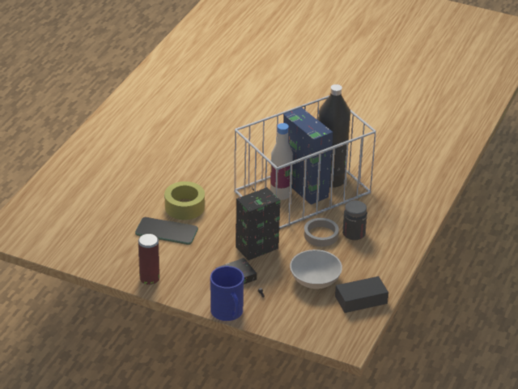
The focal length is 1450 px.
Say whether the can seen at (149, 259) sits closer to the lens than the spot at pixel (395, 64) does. Yes.
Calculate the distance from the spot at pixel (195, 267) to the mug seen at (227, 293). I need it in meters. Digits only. 0.24
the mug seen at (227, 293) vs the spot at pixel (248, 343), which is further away spot at pixel (248, 343)
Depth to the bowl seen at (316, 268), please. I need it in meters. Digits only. 3.83
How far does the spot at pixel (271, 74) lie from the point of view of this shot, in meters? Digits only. 4.58
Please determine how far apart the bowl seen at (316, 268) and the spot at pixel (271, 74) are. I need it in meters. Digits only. 0.95
